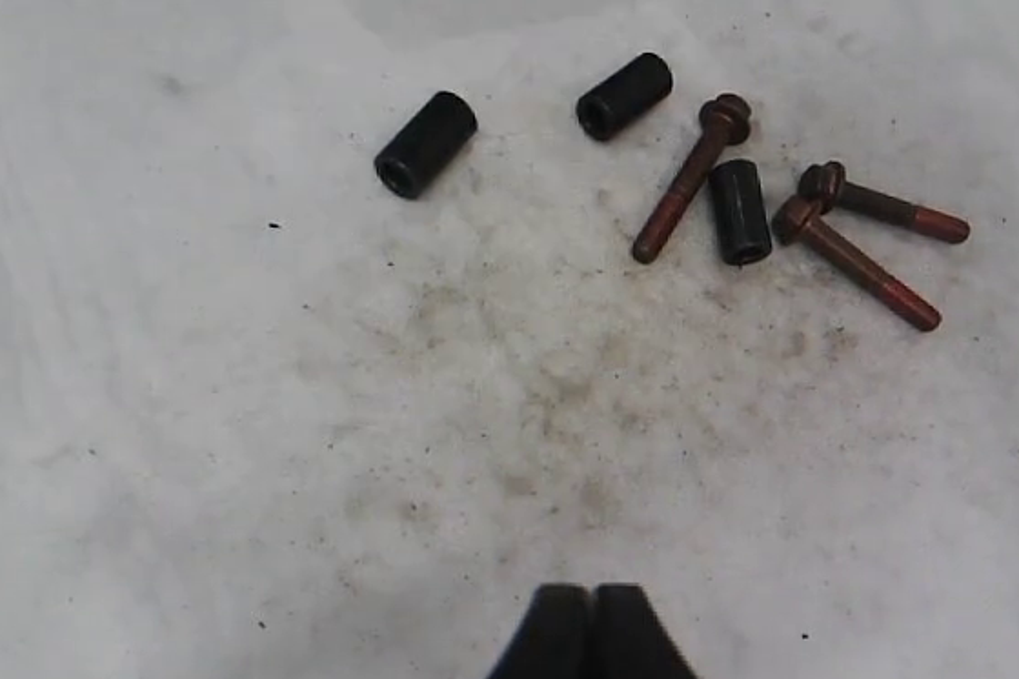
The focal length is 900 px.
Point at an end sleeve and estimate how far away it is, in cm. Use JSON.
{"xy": [428, 142], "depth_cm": 28.6}
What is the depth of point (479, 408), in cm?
28.0
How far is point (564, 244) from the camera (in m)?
0.307
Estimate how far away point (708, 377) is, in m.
0.309
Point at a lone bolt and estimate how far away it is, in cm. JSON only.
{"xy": [696, 172], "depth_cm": 32.2}
